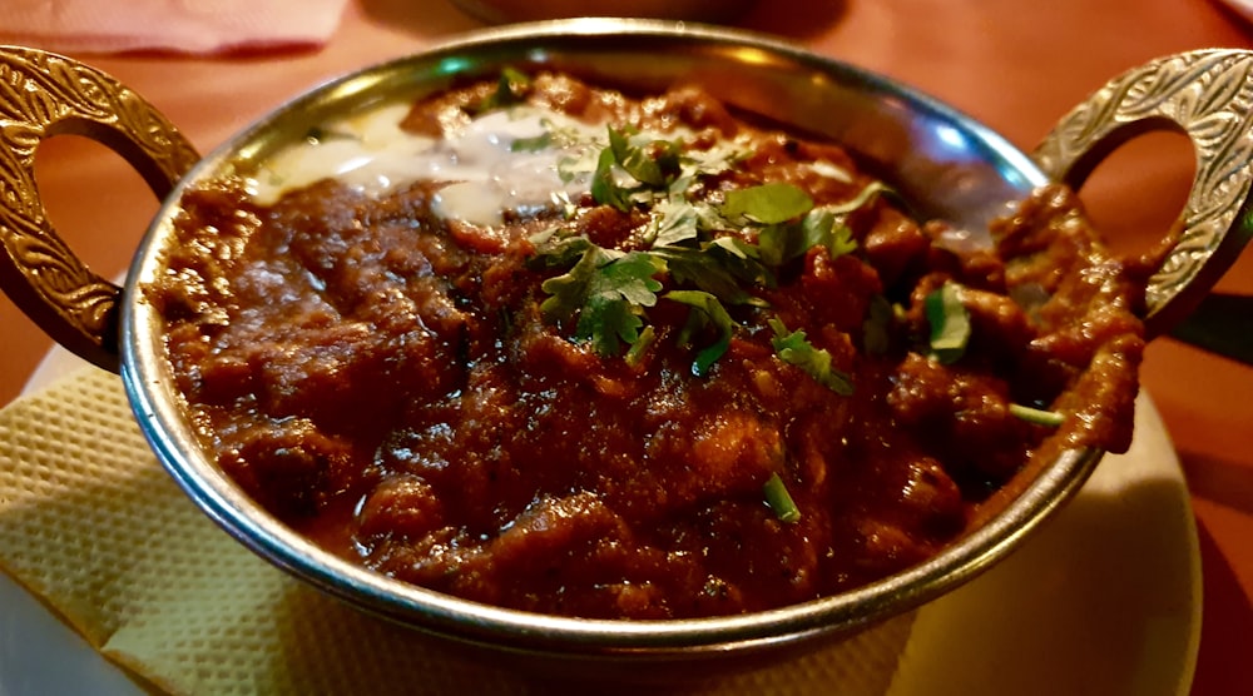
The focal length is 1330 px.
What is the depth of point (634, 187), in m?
0.210
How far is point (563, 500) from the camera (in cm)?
17.8
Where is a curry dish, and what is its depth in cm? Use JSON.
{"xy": [633, 348], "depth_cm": 18.4}
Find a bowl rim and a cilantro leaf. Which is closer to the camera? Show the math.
Bowl rim: pixel (511, 620), depth ≈ 15.9 cm
Cilantro leaf: pixel (604, 297), depth ≈ 18.6 cm
Depths: 15.9 < 18.6
Closer to the camera: bowl rim
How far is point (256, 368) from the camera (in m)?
0.189
